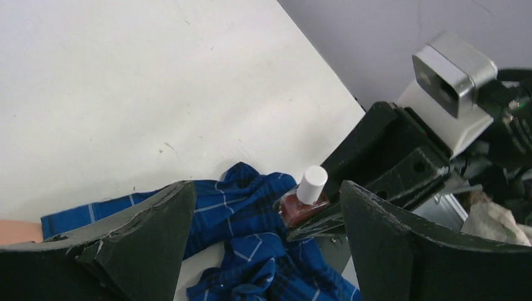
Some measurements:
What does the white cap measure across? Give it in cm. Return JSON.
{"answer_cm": 1.5}
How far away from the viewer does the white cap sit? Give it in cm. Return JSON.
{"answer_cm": 18.1}
